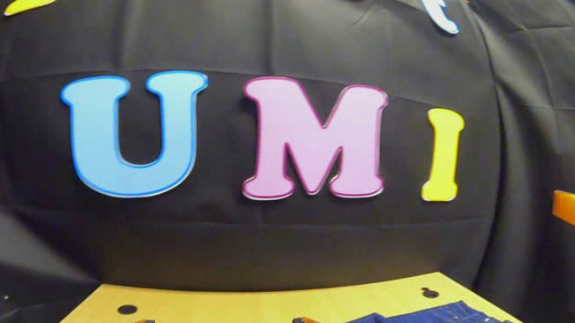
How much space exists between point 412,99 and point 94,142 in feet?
2.35

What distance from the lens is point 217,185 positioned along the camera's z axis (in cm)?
56.9

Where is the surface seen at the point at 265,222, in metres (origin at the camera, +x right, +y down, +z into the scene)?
(-0.047, 0.154, 0.616)

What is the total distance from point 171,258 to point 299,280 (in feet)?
1.09

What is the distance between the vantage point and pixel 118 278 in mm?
577

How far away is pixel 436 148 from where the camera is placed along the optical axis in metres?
0.67

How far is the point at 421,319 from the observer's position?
539mm

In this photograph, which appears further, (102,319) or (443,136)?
(443,136)

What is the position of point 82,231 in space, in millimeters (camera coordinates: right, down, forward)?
(-477, 180, 520)

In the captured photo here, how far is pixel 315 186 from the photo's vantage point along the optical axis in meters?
0.61

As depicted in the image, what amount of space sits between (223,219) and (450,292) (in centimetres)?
71.1

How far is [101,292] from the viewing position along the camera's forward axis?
55.2 cm

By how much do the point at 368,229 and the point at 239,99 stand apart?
0.46 meters

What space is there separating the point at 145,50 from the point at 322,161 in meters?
0.45

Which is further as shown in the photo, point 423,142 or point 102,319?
point 423,142

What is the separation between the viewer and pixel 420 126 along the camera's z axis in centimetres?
64.4

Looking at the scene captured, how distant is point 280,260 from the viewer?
0.65m

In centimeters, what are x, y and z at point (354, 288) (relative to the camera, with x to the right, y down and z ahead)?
(21.1, 39.8, 72.5)

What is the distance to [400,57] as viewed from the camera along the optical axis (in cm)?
61.2

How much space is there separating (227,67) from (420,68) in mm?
467
